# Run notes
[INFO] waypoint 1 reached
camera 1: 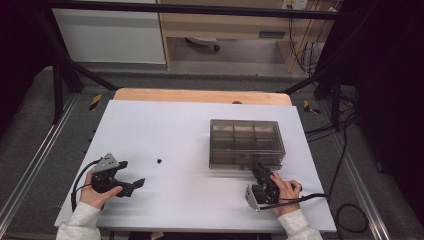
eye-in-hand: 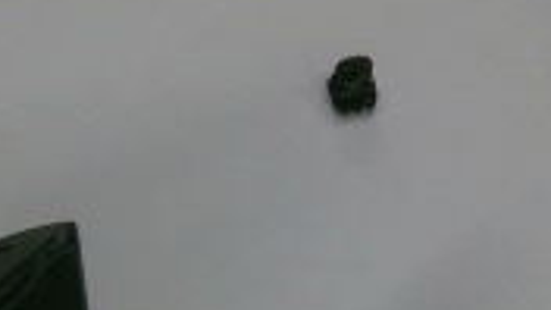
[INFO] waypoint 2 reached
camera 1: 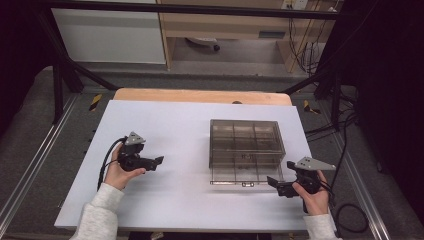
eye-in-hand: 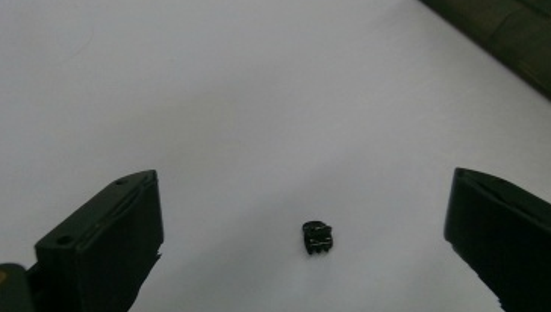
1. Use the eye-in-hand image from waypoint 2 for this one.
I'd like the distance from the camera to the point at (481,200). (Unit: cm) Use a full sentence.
The range from the camera to the point at (481,200) is 8.0 centimeters.
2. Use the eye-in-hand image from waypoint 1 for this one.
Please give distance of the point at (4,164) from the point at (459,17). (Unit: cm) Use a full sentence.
The point at (4,164) and the point at (459,17) sit about 13.7 centimeters from each other.
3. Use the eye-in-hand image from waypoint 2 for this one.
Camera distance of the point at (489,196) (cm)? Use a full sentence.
From the lens, the point at (489,196) is about 7.9 centimeters away.
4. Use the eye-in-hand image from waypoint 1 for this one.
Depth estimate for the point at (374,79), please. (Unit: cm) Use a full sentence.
The camera sees the point at (374,79) at a depth of 18.1 centimeters.
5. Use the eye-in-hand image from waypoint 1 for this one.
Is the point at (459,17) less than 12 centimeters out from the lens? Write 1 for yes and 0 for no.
0
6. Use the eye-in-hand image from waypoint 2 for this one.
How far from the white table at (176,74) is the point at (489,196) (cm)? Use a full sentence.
From the point at (489,196) to the white table at (176,74) it is 16.6 centimeters.
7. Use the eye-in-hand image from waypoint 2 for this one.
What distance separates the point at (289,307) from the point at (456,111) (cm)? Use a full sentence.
Going straight from the point at (289,307) to the point at (456,111) covers 14.5 centimeters.
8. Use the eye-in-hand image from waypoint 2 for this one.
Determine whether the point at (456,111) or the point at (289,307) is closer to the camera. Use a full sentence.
Between the point at (289,307) and the point at (456,111), the nearer to the camera turns out to be the point at (289,307).
